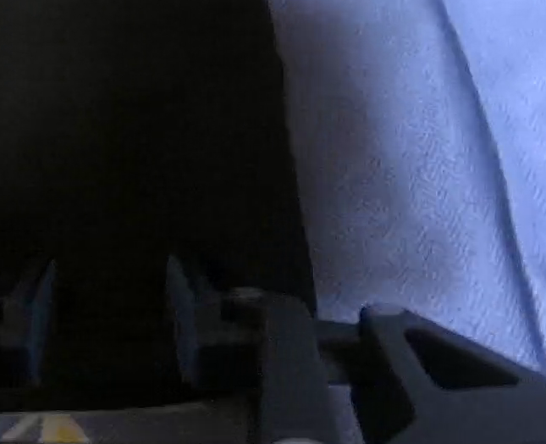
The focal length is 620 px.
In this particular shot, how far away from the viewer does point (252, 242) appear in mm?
155

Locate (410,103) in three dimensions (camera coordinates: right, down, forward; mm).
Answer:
(42, -34, 185)

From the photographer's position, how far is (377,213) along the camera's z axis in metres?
0.17

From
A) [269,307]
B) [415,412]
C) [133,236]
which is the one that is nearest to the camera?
[415,412]

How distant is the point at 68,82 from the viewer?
0.18 metres

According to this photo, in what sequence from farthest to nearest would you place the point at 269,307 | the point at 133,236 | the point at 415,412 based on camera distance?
the point at 133,236 → the point at 269,307 → the point at 415,412

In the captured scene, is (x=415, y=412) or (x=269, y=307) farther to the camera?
(x=269, y=307)

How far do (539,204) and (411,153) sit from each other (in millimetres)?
40

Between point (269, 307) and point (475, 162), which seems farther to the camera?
point (475, 162)

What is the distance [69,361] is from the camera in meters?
0.14

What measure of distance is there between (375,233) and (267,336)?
82 millimetres

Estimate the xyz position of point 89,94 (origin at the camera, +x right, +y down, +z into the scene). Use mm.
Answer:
(-54, -38, 179)

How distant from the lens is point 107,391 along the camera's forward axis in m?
0.14

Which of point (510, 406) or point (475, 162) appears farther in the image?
point (475, 162)

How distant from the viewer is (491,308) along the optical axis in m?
0.15

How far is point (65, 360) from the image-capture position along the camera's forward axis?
140mm

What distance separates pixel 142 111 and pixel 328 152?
54 mm

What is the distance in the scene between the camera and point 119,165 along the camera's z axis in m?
0.17

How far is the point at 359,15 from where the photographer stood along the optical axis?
20.7 centimetres

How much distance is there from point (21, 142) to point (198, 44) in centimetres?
6.1

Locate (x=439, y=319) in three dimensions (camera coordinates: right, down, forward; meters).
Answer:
(0.041, 0.024, 0.150)

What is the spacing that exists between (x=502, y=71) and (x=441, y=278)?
0.233 ft
